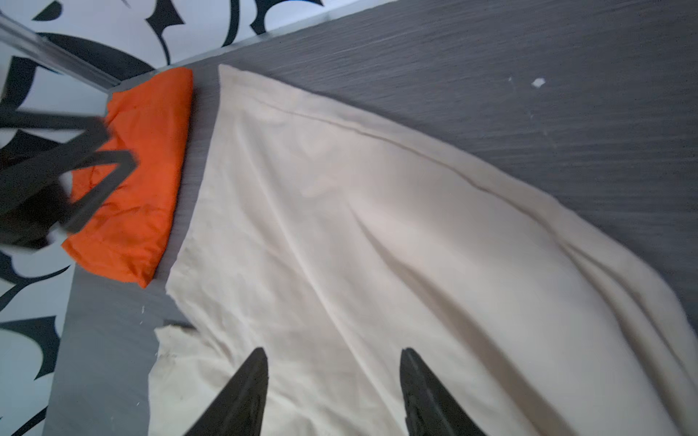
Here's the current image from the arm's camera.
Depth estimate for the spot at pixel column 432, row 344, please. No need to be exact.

approx. 20 cm

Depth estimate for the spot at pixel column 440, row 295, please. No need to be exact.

approx. 20 cm

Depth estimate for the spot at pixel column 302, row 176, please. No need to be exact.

approx. 27 cm

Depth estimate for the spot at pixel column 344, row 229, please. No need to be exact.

approx. 24 cm

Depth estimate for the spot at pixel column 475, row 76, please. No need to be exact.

approx. 21 cm

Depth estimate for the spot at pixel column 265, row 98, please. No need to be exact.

approx. 31 cm

